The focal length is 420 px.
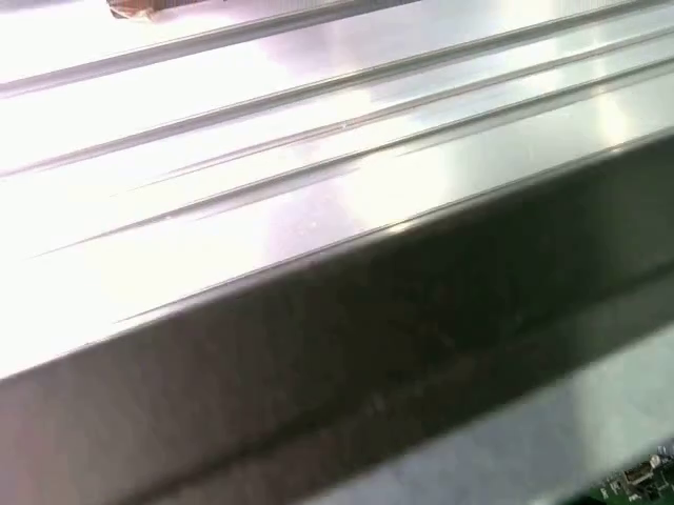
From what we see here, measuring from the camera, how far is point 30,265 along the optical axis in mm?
179

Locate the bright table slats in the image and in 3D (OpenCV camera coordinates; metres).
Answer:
(264, 105), at (-0.034, -0.074, 0.202)

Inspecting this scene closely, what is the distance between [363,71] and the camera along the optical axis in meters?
0.212

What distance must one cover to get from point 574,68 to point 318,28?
139mm

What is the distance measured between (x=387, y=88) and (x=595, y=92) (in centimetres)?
11.7

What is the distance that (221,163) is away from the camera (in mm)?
191

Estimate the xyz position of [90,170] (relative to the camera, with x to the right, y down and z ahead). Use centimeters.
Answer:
(-11.0, -3.9, 18.6)

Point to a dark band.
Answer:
(369,348)

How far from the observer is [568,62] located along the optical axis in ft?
0.733

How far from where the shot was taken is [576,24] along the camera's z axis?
0.752ft

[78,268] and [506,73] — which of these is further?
[506,73]

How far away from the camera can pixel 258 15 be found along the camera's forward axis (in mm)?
208

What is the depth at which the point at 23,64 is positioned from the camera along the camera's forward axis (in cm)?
18.8

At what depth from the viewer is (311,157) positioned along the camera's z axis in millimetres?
196

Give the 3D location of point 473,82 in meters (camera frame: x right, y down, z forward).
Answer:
(0.071, -0.091, 0.214)

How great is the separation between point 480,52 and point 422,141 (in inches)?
2.49

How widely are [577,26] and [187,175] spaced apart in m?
0.224

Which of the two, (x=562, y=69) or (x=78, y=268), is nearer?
(x=78, y=268)

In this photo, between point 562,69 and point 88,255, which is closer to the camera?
point 88,255
